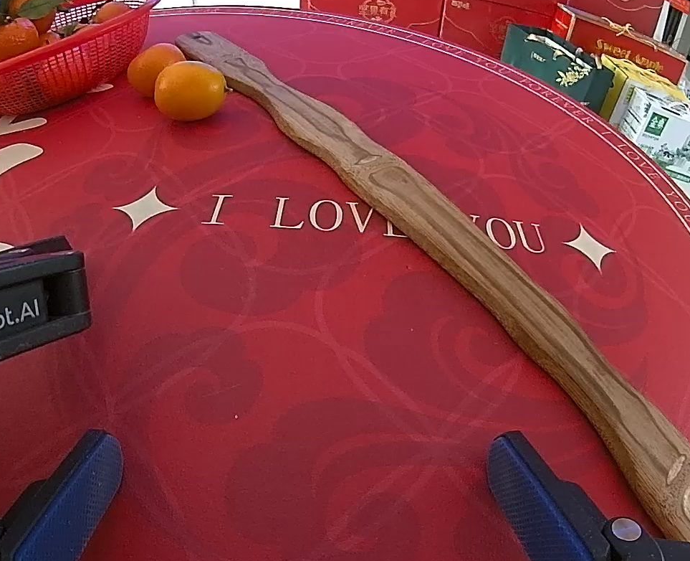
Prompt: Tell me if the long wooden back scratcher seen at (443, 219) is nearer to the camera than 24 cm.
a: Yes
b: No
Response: a

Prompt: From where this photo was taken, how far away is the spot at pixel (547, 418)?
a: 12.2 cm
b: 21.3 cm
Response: a

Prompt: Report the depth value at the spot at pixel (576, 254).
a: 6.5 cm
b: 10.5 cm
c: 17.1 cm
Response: c

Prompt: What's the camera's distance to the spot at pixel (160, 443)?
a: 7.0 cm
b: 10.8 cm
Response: b

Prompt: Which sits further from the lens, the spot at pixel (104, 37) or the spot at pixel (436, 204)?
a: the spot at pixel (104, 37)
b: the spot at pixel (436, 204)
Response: a

